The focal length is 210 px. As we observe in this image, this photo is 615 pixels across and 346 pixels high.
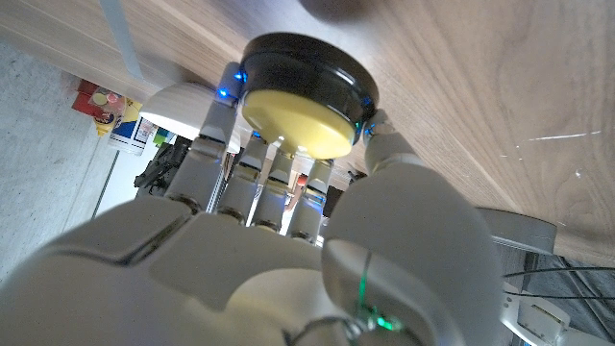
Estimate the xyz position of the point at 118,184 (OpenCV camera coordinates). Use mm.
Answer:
(-1692, 50, 1950)

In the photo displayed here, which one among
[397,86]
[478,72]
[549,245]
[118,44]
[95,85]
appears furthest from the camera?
[95,85]

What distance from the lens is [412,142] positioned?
261 mm

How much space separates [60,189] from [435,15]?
1446 millimetres

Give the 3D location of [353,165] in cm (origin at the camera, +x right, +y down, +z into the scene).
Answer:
(11.0, -2.5, 46.8)

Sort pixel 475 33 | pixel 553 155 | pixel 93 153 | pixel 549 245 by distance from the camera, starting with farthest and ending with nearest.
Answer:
pixel 93 153 → pixel 549 245 → pixel 553 155 → pixel 475 33

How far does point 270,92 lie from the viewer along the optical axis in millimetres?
102

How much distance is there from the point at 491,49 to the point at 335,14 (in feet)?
0.291

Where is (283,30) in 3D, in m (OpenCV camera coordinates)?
(-0.014, -0.099, 0.154)

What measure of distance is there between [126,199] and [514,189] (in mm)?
2582

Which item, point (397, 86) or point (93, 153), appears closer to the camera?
point (397, 86)

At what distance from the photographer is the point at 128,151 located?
0.790m

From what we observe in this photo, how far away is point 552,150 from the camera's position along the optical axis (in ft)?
0.612

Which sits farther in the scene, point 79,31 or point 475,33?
point 79,31

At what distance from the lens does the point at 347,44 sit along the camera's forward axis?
0.147 metres

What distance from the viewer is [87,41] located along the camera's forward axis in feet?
0.935

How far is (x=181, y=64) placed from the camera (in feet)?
0.859

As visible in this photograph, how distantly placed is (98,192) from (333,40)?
2352 millimetres

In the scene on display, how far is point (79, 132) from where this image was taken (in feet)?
3.050

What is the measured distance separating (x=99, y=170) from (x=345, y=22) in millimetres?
2015

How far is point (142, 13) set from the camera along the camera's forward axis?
18.9cm

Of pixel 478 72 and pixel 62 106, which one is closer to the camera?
pixel 478 72

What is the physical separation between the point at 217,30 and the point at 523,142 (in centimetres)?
28.0
